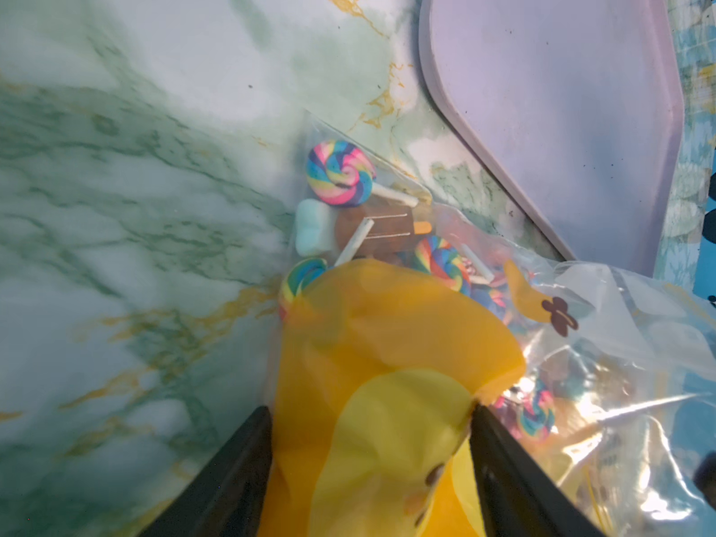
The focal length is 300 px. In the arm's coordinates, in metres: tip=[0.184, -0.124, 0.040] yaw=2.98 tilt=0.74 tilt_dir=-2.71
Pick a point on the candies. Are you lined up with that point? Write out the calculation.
Candies: pixel (338, 171)
Where the gripper would land if lowered straight down: (366, 422)
Error right in the picture: about 0.004 m
Error up in the picture: about 0.077 m
Picture right, in the arm's axes = (cos(yaw), sin(yaw)) = (cos(2.98), sin(2.98)) = (-0.987, 0.161)
Picture up, in the arm's axes = (-sin(yaw), cos(yaw)) = (-0.161, -0.987)
Move = error right * picture right + error up * picture up = 0.004 * (-0.987, 0.161) + 0.077 * (-0.161, -0.987) = (-0.016, -0.075) m
Goal = tip + move = (0.184, -0.124) + (-0.016, -0.075) = (0.168, -0.199) m
Length of the move = sqrt((-0.016)^2 + (-0.075)^2) = 0.077 m
Lined up (within 0.02 m)? 0.077 >= 0.02, so no
